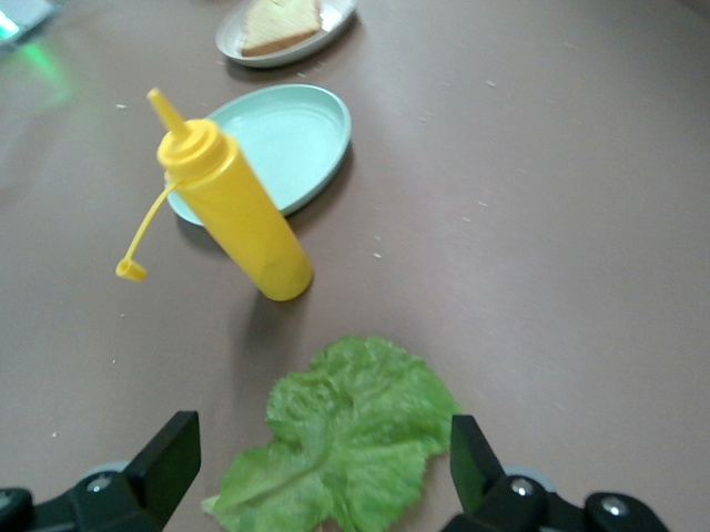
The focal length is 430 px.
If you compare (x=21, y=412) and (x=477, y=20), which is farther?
(x=477, y=20)

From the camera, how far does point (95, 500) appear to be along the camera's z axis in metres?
0.099

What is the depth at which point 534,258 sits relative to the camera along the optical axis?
310 mm

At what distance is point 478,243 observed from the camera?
329mm

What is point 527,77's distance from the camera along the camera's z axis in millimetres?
419

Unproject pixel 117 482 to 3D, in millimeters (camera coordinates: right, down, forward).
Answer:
(-60, 54, 107)

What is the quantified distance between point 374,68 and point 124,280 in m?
0.355

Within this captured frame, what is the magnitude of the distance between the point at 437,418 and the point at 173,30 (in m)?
0.758

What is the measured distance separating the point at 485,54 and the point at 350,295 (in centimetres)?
31.2

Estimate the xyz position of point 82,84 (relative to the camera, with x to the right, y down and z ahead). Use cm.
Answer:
(-44.6, -29.7, 68.9)

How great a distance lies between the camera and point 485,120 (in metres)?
0.401

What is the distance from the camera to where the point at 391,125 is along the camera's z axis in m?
0.432

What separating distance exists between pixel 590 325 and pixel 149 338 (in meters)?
0.340

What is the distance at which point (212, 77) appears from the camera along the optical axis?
0.589m

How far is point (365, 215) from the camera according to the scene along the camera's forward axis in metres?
0.374

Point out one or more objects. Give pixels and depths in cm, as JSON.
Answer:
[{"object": "lettuce", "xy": [345, 443], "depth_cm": 26.2}]

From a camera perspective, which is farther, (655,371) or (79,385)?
(79,385)
